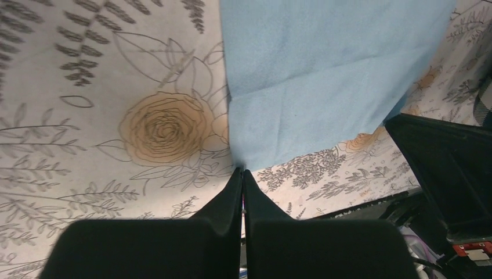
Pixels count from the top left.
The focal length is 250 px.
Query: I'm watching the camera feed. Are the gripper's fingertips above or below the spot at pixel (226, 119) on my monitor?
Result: Below
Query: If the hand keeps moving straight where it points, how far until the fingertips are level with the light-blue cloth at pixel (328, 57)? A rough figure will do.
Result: 3 cm
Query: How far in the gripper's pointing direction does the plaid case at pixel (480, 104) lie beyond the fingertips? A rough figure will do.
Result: 8 cm
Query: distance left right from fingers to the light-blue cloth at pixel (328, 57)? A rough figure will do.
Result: 4 cm right
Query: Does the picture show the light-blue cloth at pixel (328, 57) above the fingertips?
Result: Yes
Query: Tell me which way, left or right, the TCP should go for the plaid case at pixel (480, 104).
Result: Right
